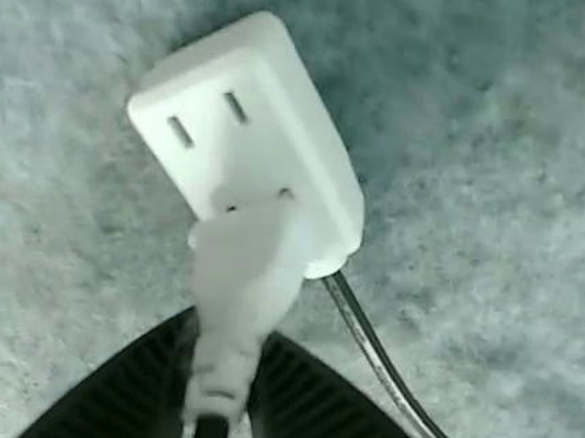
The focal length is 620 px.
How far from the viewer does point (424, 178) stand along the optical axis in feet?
0.448

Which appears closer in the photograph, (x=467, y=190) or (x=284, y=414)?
(x=284, y=414)

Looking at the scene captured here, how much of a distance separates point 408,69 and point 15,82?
0.081 meters

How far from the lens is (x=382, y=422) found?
0.307 feet

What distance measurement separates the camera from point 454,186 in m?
0.137

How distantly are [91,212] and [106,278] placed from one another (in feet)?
0.067

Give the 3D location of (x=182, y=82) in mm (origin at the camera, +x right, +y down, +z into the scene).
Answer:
(-20, -24, 109)

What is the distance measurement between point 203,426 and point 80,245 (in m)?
0.069

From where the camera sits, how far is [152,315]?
0.536 feet

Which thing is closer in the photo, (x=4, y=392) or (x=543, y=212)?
(x=543, y=212)

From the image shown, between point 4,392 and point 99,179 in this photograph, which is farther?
point 4,392

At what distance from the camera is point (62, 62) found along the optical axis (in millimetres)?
124

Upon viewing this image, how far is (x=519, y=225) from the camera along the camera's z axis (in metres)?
0.142

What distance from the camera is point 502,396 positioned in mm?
174

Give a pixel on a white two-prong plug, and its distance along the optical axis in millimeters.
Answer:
(240, 264), 111 millimeters

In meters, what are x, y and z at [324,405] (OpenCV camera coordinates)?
(0.005, 0.030, 0.099)

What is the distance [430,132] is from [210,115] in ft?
0.157

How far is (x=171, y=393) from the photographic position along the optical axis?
0.338 ft

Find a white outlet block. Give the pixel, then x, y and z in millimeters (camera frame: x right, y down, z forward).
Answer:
[285, 148], at (-1, -13, 113)
